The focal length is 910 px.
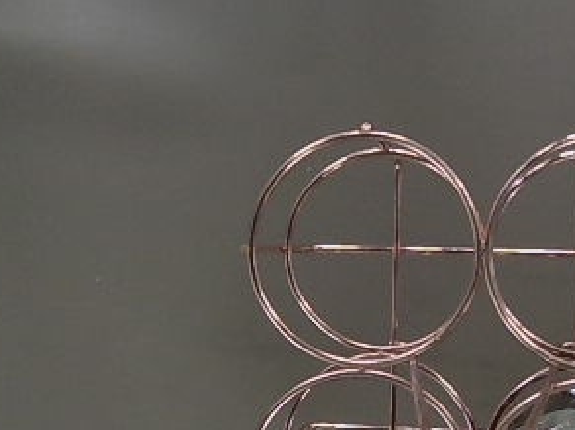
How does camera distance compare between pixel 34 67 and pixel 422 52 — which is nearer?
pixel 422 52

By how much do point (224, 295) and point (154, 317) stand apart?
4.6cm

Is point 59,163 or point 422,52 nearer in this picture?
point 422,52

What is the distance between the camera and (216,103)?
56.7cm

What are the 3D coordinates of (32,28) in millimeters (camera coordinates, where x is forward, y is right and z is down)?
(591, -156, -114)

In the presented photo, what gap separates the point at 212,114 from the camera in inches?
22.30

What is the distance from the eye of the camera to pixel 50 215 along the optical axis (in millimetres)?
581

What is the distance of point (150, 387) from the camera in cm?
56.3

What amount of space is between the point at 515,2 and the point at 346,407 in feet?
0.852

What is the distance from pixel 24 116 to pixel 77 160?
0.043 m

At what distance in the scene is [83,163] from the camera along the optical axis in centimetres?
58.0

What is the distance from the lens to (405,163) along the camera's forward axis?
1.784 feet

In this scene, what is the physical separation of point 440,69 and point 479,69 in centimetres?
2.3

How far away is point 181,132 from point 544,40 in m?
0.224

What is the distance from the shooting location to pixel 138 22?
1.899 ft

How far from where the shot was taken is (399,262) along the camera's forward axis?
54.0 cm

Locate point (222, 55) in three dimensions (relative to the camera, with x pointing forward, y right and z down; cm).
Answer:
(56.8, -3.8, -9.6)

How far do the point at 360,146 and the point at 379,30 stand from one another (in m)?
0.070

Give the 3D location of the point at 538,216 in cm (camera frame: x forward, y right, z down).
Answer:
(52.8, 14.8, 0.1)

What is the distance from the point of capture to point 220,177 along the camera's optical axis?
1.848 feet
